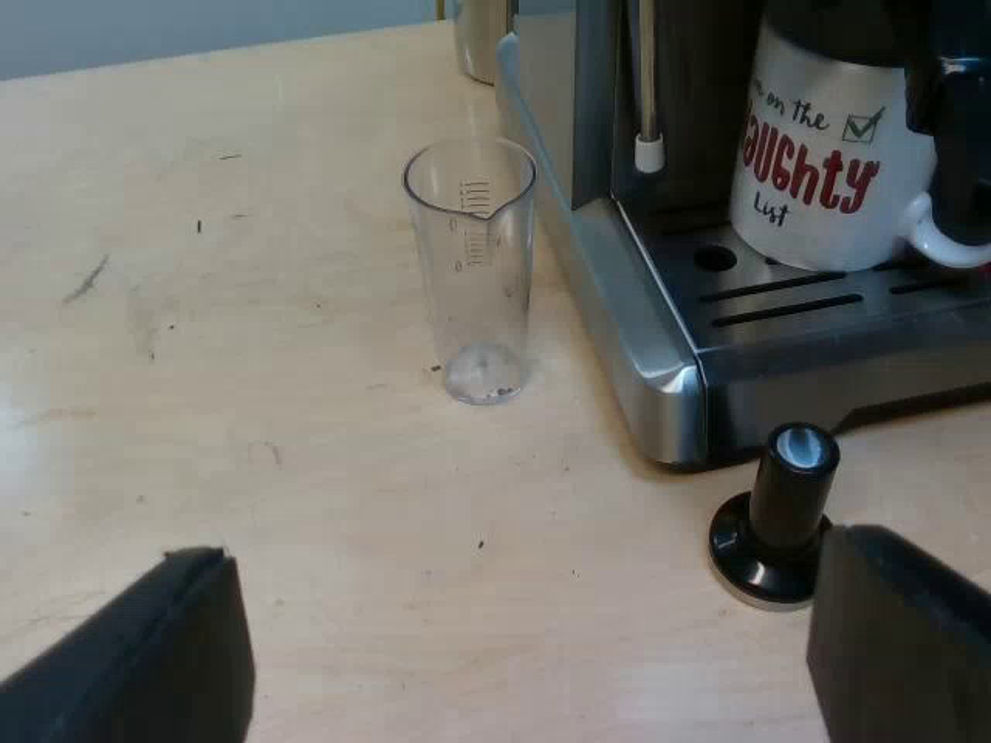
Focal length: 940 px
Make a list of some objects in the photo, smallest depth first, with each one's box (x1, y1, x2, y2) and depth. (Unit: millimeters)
1. black coffee tamper: [709, 423, 841, 610]; 350 mm
2. white mug: [731, 23, 991, 271]; 367 mm
3. clear plastic measuring cup: [403, 138, 536, 404]; 393 mm
4. silver espresso machine: [496, 0, 991, 469]; 412 mm

